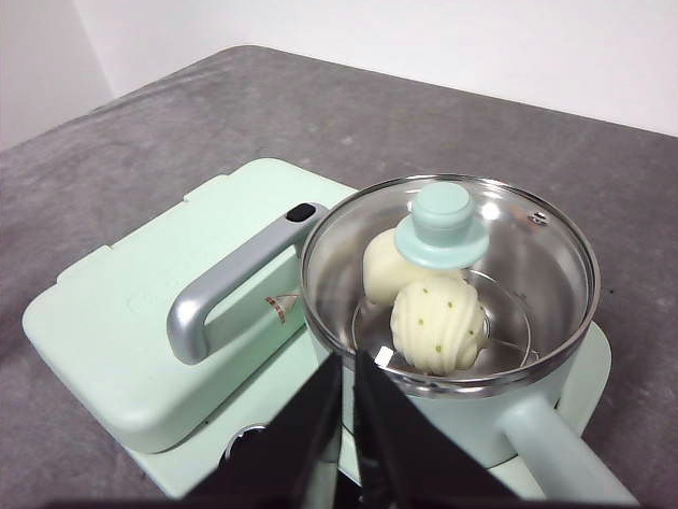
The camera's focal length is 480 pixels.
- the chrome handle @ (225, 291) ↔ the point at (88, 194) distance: 423 mm.
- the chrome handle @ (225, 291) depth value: 294 mm.
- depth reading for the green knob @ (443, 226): 236 mm.
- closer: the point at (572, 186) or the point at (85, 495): The point at (85, 495).
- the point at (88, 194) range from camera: 622 mm.
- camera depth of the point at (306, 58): 897 mm.
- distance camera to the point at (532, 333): 278 mm.
